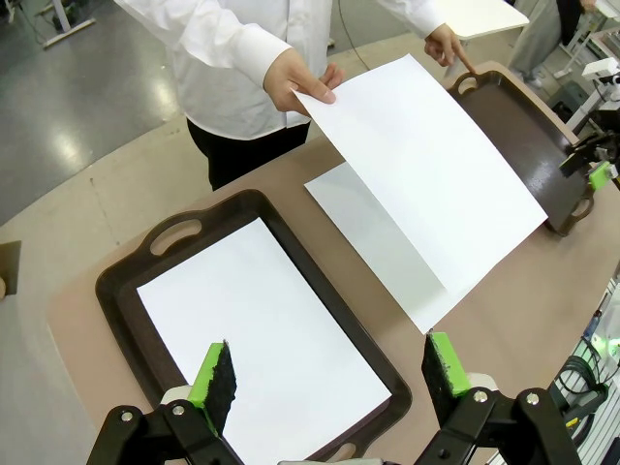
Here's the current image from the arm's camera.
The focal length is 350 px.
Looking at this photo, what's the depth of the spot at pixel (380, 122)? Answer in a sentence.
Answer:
The spot at pixel (380, 122) sits 40.6 centimetres from the camera.
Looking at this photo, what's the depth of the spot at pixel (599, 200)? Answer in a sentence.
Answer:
The spot at pixel (599, 200) sits 63.3 centimetres from the camera.
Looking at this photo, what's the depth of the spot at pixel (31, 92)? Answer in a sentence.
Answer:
The spot at pixel (31, 92) sits 168.9 centimetres from the camera.
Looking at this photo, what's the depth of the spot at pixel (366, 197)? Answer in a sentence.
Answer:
The spot at pixel (366, 197) sits 56.0 centimetres from the camera.
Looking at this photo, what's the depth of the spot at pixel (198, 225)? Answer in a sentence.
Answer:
The spot at pixel (198, 225) sits 50.7 centimetres from the camera.
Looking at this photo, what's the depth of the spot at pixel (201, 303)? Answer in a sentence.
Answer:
The spot at pixel (201, 303) sits 46.1 centimetres from the camera.
